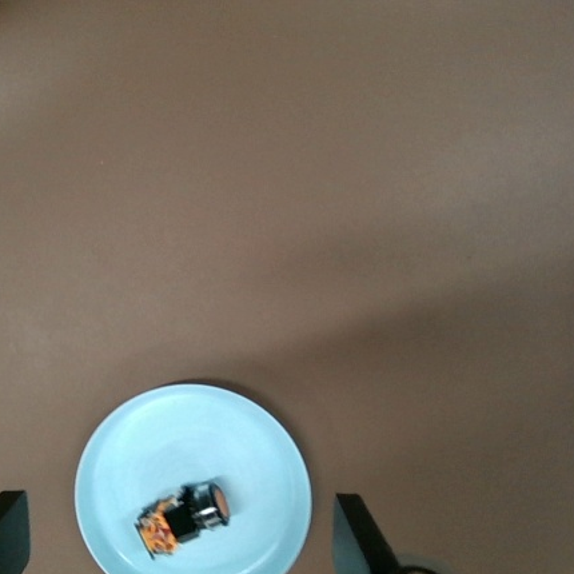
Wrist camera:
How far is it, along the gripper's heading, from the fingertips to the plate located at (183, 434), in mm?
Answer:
~247 millimetres
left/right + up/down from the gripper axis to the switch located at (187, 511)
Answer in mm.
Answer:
left 10 millimetres and down 100 millimetres
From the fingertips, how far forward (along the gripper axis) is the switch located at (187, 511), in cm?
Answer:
~22.3 centimetres
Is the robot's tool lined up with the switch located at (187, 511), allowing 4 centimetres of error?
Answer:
nope
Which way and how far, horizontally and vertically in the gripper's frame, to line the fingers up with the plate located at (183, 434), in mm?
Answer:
left 14 millimetres and down 46 millimetres
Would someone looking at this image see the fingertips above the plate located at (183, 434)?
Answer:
nope
